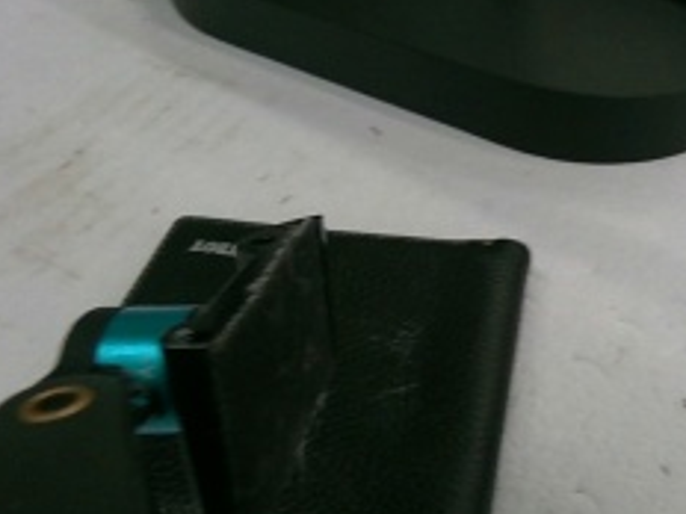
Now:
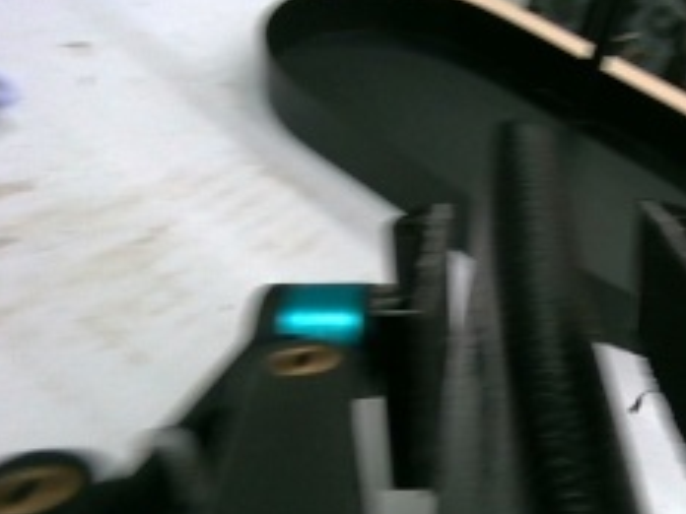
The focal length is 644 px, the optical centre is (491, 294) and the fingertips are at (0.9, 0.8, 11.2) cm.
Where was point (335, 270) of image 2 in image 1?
[261, 152]
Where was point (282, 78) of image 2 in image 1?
out of view
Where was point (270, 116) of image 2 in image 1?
[179, 18]
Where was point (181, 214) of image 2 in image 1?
[99, 132]
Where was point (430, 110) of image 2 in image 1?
out of view
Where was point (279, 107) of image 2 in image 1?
[183, 9]
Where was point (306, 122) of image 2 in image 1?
[209, 11]
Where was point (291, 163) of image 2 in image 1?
[206, 58]
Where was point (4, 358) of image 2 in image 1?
out of view
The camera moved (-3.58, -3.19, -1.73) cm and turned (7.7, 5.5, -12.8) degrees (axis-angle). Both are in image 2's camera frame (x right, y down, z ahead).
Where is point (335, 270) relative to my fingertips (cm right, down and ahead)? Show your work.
In image 1: (261, 152)
Lens distortion: small
With the camera's turn undone = (261, 152) rotated by (-7.7, -5.5, 12.8) degrees = (225, 182)
Disparity in x = 225 - 335 = -110 px
Pixels from centre = 225 - 491 = -266 px
Depth = (focal length * move right - pixels from centre * move ahead) / disparity = (644 * (-3.58) - (-266) * (-1.73)) / (-110) = (-2305.52 - 460.18) / (-110) = -2765.7 / (-110) = 25.1 cm
Right of the camera = (x - centre x) * depth / focal length = (335 - 491) * 25.1 / 644 = -6.1 cm
Down from the camera = (y - centre y) * depth / focal length = (270 - 294) * 25.1 / 644 = -0.9 cm
From the fingertips = (right, down, depth) - fingertips = (-6.1, -0.9, 25.1) - (0.9, 0.8, 11.2) = (-7.0, -1.7, 13.9) cm
Is that point where the fingertips would close? no
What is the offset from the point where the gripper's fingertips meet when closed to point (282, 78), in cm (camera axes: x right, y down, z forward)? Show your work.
In image 1: out of view, so can't triangulate
Depth by eye ~ 28.7 cm
Right of the camera = (x - centre x) * depth / focal length = (282 - 491) * 28.7 / 644 = -9.3 cm
Down from the camera = (y - centre y) * depth / focal length = (78 - 294) * 28.7 / 644 = -9.6 cm
From the fingertips = (right, down, depth) - fingertips = (-9.3, -9.6, 28.7) - (0.9, 0.8, 11.2) = (-10.2, -10.4, 17.5) cm
Is that point where the fingertips would close? no
